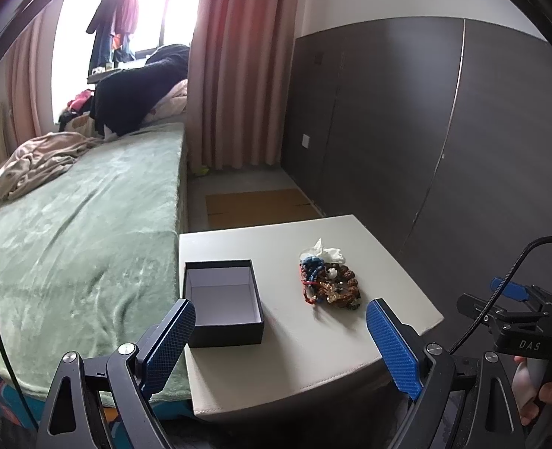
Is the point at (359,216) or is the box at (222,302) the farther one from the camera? point at (359,216)
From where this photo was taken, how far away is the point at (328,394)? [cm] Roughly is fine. 30
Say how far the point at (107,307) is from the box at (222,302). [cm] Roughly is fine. 20
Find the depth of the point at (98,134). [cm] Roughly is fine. 123
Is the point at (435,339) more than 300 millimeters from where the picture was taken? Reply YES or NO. YES
